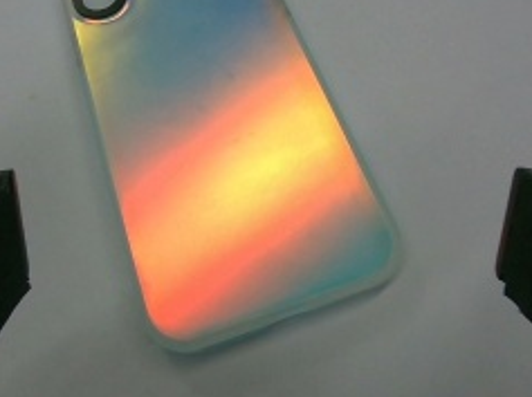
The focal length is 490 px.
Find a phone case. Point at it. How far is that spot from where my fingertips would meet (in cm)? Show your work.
Where the fingertips would meet: at (263, 183), depth ≈ 11.4 cm
Phone case: at (259, 225), depth ≈ 14.8 cm
Forward = object depth − fingertip depth = 14.8 − 11.4 = 3.4 cm
Right of the fingertips ≈ 0.2 cm
Down from the fingertips ≈ 1.5 cm
Distance = √(forward² + right² + down²) = √(3.4² + 0.2² + 1.5²) = 3.7 cm
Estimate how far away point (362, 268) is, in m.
0.141
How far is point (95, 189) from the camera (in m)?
0.153
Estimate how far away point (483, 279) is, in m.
0.139
